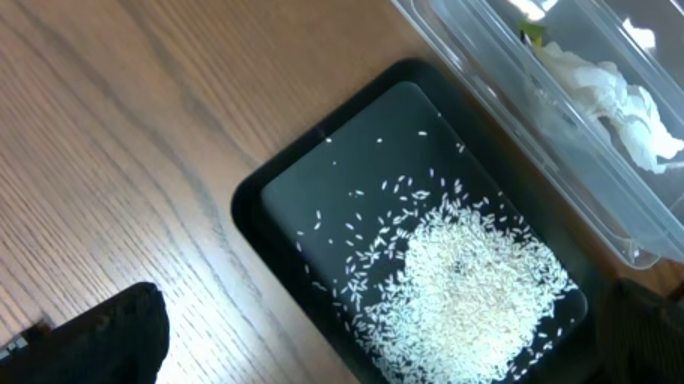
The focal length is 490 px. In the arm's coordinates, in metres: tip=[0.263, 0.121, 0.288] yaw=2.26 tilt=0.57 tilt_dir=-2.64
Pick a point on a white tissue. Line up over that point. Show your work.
White tissue: pixel (609, 98)
Spot straight below the gripper: (331, 216)
Offset right in the image ≈ 0.201 m
Offset up in the image ≈ 0.090 m
Image right, in the arm's axes = (cos(yaw), sin(yaw)) = (cos(2.26), sin(2.26)) = (-0.636, 0.772)
Image up, in the arm's axes = (-sin(yaw), cos(yaw)) = (-0.772, -0.636)
Move = offset right · image right + offset up · image up = 0.201 · (-0.636, 0.772) + 0.090 · (-0.772, -0.636) = (-0.197, 0.098) m
Target = tip + move = (0.263, 0.121) + (-0.197, 0.098) = (0.066, 0.219) m
Distance to move = √((-0.197)² + 0.098²) = 0.220 m
Lined up already (within 0.02 m)? 0.220 ≥ 0.02, so no
